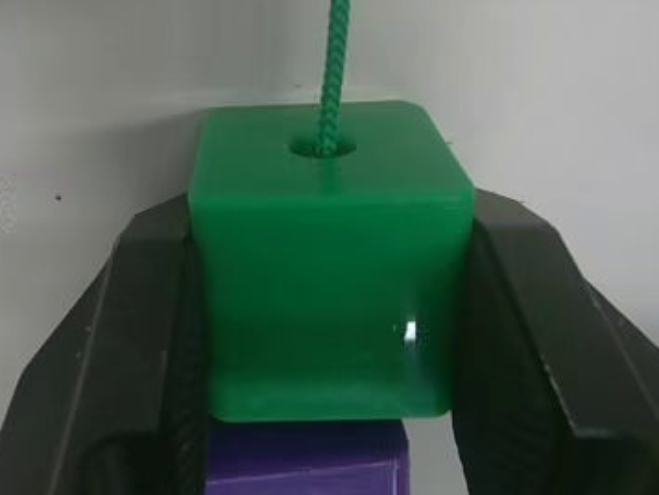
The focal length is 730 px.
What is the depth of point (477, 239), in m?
0.07
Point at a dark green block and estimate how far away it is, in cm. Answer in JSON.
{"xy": [327, 257], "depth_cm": 7.5}
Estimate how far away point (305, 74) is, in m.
0.10
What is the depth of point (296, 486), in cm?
8.6
